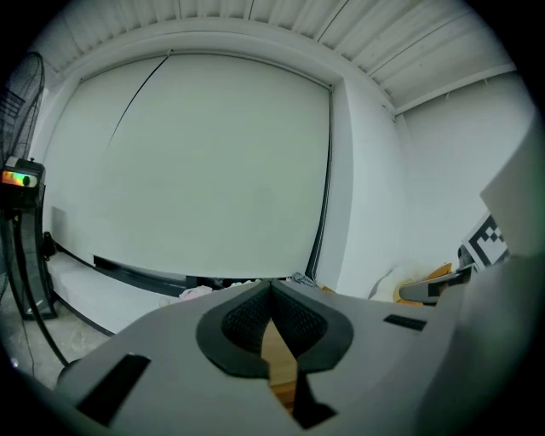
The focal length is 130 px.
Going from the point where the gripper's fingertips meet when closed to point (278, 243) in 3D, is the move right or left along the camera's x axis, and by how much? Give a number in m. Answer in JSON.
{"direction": "right", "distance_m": 0.057}

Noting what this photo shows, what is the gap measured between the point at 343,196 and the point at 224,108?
1.029 meters

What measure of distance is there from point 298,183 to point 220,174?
0.534 metres

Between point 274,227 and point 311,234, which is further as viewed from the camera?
point 311,234

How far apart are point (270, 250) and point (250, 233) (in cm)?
18.5

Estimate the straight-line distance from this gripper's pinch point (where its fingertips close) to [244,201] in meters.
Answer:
0.710

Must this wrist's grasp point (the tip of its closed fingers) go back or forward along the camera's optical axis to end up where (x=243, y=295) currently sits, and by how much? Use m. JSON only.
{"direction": "back", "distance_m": 0.029}

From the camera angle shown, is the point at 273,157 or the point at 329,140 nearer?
the point at 273,157

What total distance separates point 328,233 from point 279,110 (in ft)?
3.359

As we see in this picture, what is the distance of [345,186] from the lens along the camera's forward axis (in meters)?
0.794

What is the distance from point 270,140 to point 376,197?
0.897 m

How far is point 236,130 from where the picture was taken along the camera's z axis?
0.737 metres

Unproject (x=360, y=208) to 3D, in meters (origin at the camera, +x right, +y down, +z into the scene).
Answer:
(0.607, -0.073, 0.749)

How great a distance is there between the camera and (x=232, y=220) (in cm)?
76.4

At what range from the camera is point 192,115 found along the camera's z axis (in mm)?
638

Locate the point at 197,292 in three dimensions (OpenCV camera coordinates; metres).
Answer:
(-0.451, 0.459, 0.675)

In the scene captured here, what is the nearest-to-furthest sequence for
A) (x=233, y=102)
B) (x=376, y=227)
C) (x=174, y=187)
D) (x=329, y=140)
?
1. (x=174, y=187)
2. (x=233, y=102)
3. (x=376, y=227)
4. (x=329, y=140)

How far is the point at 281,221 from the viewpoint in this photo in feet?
2.858

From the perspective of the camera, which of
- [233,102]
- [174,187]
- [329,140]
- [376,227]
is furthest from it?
[329,140]

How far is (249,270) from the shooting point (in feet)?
2.715

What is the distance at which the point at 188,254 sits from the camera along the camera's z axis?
2.259 feet

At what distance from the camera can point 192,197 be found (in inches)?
26.80

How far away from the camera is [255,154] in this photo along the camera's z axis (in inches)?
30.88

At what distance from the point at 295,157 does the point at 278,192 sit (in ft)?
0.998

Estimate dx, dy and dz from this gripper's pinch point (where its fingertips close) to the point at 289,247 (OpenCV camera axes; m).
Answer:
(0.134, 0.153, 0.802)

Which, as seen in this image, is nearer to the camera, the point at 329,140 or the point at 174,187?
the point at 174,187

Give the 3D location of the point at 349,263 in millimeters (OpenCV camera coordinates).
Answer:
(524, 292, 737)
